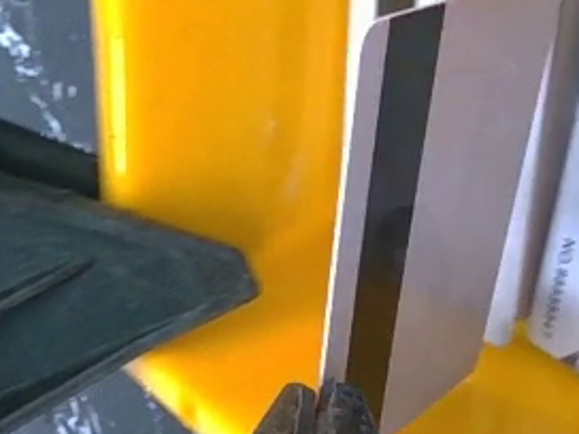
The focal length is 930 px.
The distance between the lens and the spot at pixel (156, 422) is 39cm.
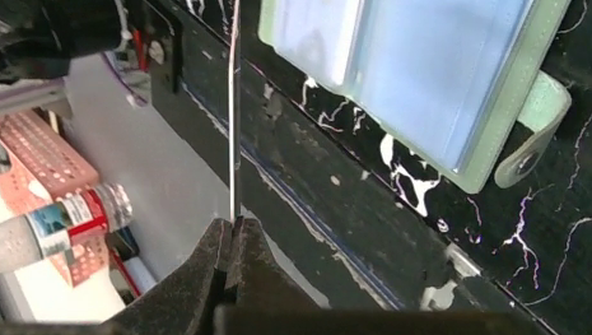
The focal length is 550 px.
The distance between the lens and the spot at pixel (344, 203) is 33cm.
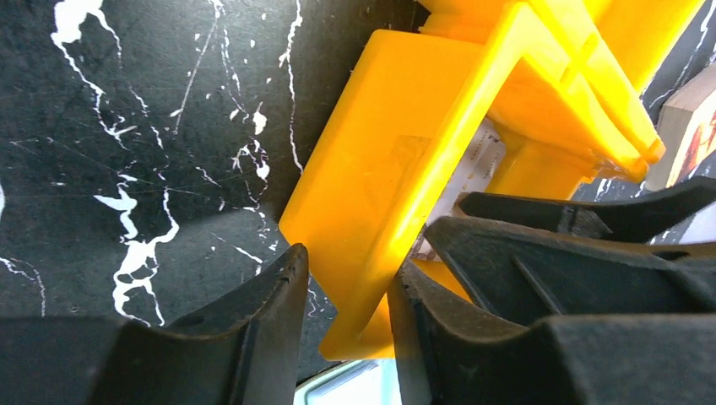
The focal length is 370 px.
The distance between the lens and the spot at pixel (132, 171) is 14cm.
